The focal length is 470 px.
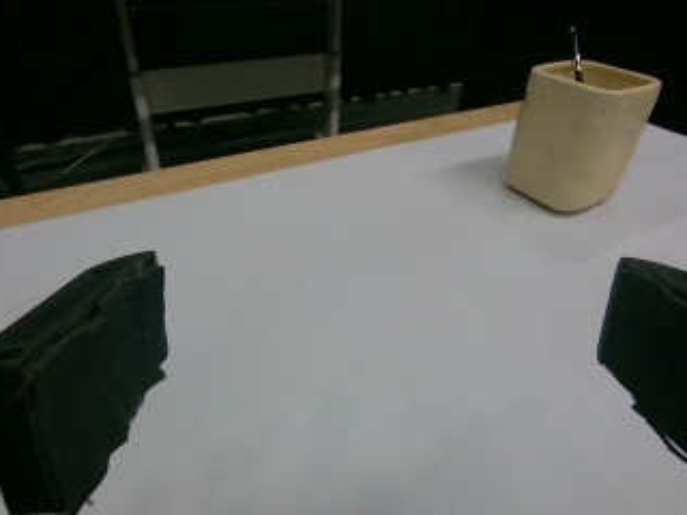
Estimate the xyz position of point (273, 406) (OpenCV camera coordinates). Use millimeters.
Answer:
(-36, 78, 242)

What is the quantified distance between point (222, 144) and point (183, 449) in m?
1.945

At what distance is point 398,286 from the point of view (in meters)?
0.327

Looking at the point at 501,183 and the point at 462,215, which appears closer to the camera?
the point at 462,215

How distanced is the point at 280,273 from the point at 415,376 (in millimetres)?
124

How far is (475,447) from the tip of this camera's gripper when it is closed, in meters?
0.154

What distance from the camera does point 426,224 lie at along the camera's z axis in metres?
0.396

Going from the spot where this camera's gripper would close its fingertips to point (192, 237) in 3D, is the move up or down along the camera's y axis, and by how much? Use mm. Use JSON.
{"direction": "up", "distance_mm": 24}

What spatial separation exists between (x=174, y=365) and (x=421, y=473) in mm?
144

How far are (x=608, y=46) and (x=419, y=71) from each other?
1625mm

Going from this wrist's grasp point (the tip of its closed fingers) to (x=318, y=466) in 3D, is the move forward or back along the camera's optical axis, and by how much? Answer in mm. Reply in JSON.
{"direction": "forward", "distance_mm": 103}

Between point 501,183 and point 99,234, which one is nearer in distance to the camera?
point 99,234

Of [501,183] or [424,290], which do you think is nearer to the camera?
[424,290]

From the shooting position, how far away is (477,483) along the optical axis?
0.214 m

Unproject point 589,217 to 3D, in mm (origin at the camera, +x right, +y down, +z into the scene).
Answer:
(219, -35, 417)

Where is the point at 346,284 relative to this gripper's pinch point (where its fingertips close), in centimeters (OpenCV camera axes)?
(-0.6, 1.1, 21.4)

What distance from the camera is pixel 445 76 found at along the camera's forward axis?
108.80 inches

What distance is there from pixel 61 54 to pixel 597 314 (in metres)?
2.154

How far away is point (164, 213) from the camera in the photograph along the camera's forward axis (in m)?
0.392

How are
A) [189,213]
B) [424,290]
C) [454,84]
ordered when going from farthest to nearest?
1. [454,84]
2. [189,213]
3. [424,290]

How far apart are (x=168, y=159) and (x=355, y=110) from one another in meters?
1.033

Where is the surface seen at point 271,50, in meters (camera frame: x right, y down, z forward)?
(-0.323, -0.928, 2.081)

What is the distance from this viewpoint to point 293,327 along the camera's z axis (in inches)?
11.41

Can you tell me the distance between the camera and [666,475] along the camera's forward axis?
221mm

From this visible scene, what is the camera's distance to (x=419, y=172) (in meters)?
0.478

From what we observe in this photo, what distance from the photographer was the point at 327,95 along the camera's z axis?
6.234 ft

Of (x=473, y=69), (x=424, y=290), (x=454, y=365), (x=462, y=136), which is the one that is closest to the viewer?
(x=454, y=365)
